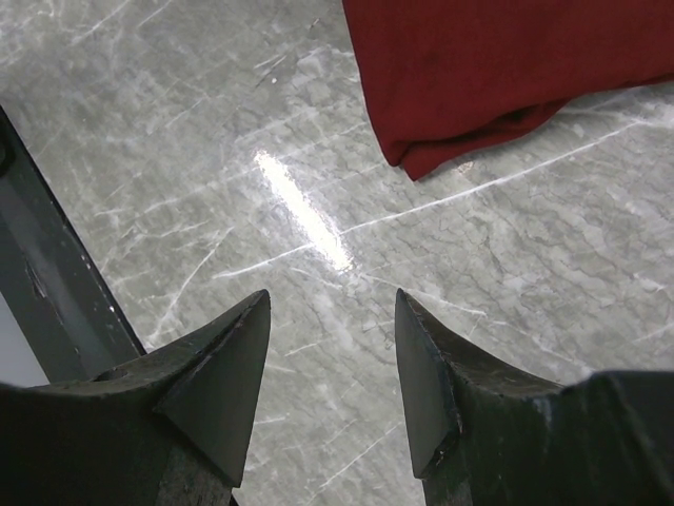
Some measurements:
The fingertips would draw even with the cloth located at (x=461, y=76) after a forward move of 17.8 centimetres.
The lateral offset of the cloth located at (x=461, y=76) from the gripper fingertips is 8.0 centimetres to the right.
